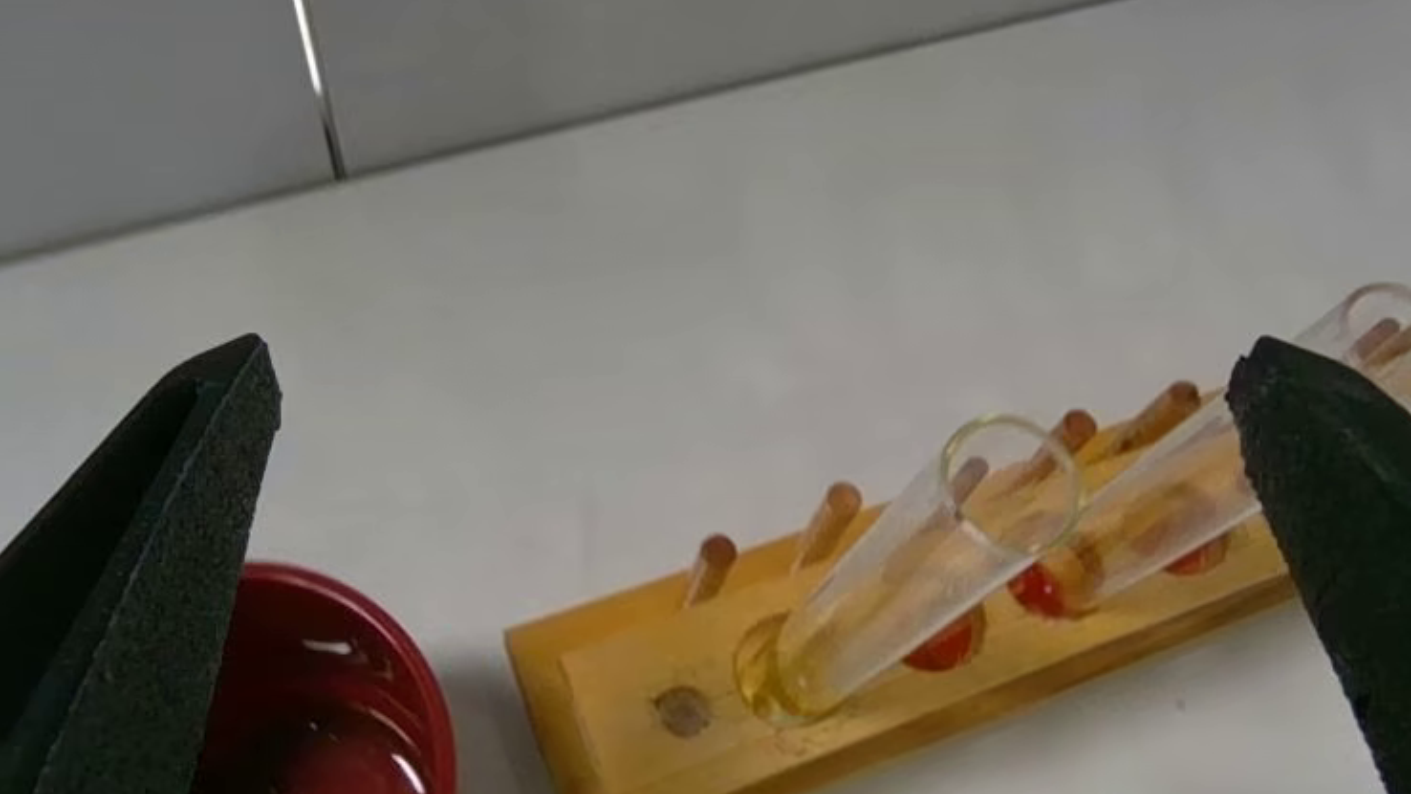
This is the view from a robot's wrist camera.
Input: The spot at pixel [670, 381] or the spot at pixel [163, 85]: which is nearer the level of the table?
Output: spot at pixel [670, 381]
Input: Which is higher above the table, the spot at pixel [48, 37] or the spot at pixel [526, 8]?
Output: spot at pixel [48, 37]
